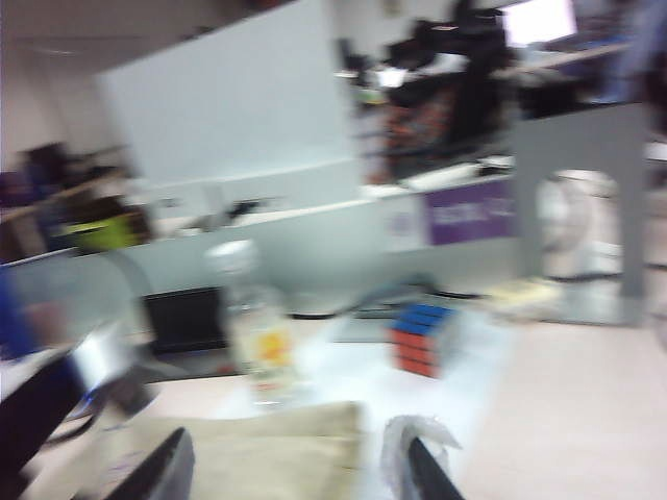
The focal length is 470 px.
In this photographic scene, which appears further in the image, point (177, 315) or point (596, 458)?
point (177, 315)

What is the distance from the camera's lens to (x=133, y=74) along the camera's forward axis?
0.924m

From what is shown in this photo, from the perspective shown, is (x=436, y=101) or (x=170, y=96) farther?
(x=436, y=101)

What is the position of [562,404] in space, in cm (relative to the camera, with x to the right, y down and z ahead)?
(21.0, 14.8, 45.0)

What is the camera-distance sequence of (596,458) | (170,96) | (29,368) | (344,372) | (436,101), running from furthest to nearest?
1. (436,101)
2. (170,96)
3. (29,368)
4. (344,372)
5. (596,458)

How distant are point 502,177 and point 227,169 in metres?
0.527

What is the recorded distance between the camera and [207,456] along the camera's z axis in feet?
1.501

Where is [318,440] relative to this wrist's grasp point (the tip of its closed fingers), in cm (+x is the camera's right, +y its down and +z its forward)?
(-1.0, 13.7, 33.7)

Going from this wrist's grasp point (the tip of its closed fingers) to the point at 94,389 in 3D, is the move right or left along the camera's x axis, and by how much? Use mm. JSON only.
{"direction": "left", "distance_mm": 107}

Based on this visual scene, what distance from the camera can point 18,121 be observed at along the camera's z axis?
3981 mm

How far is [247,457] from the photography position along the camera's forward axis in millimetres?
449

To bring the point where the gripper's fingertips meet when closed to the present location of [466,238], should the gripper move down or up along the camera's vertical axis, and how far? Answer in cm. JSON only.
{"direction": "up", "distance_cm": 5.1}

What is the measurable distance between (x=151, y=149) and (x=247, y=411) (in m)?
0.648

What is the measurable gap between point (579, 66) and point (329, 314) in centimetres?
351.5

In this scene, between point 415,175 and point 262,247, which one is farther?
point 415,175

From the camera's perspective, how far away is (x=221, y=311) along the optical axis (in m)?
0.752

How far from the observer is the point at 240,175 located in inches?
35.45

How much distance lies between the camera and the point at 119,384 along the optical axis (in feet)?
0.782

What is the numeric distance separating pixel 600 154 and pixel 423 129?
2360 millimetres

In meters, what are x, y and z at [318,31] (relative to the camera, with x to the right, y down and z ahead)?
(-0.033, -0.338, 0.740)

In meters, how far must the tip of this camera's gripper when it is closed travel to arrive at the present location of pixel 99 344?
0.173

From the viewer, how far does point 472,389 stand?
501 mm

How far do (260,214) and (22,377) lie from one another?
451mm

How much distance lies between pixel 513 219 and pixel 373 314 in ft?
0.756

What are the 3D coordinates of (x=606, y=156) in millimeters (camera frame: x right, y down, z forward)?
(291, -100, 520)

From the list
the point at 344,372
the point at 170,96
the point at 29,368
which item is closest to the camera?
the point at 344,372

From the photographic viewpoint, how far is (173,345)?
31.48 inches
